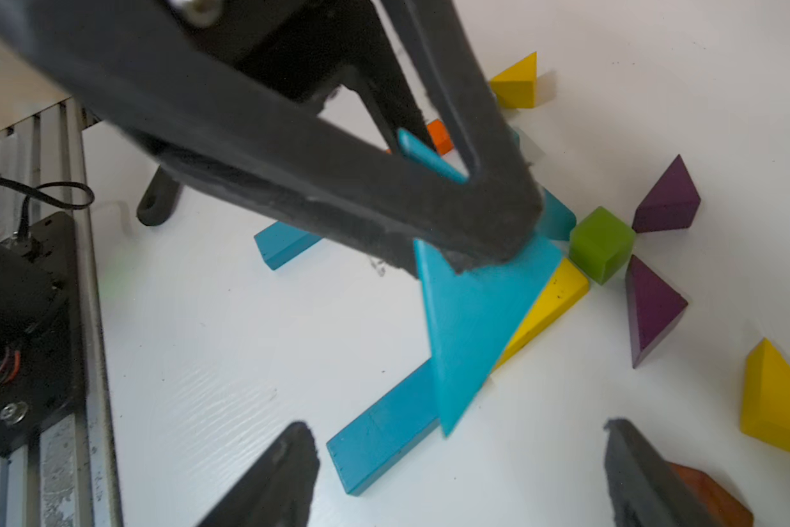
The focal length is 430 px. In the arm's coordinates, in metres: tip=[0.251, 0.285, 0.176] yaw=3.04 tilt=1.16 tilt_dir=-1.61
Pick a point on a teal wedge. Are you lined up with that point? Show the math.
Teal wedge: pixel (480, 318)
Going straight down, the gripper lands at: (454, 447)
Error right in the picture ≈ 0.008 m
Error up in the picture ≈ 0.018 m
Picture right, in the arm's axes = (cos(yaw), sin(yaw)) = (cos(3.04), sin(3.04)) = (-0.995, 0.101)
Picture up, in the arm's axes = (-sin(yaw), cos(yaw)) = (-0.101, -0.995)
Move = error right · picture right + error up · picture up = 0.008 · (-0.995, 0.101) + 0.018 · (-0.101, -0.995) = (-0.010, -0.017) m
New position = tip + move = (0.251, 0.285) + (-0.010, -0.017) = (0.241, 0.268) m
Length of the move = √((-0.010)² + (-0.017)²) = 0.01972 m
Lined up (within 0.02 m)? 0.01972 < 0.02, so yes
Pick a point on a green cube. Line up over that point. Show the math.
Green cube: pixel (601, 244)
Going straight down, the gripper lands at: (454, 447)
Error right in the picture ≈ 0.074 m
Error up in the picture ≈ 0.136 m
Picture right, in the arm's axes = (cos(yaw), sin(yaw)) = (cos(3.04), sin(3.04)) = (-0.995, 0.101)
Picture up, in the arm's axes = (-sin(yaw), cos(yaw)) = (-0.101, -0.995)
Move = error right · picture right + error up · picture up = 0.074 · (-0.995, 0.101) + 0.136 · (-0.101, -0.995) = (-0.087, -0.128) m
New position = tip + move = (0.251, 0.285) + (-0.087, -0.128) = (0.164, 0.157) m
Length of the move = √((-0.087)² + (-0.128)²) = 0.155 m
Lined up before moving (within 0.02 m)? 0.155 ≥ 0.02, so no
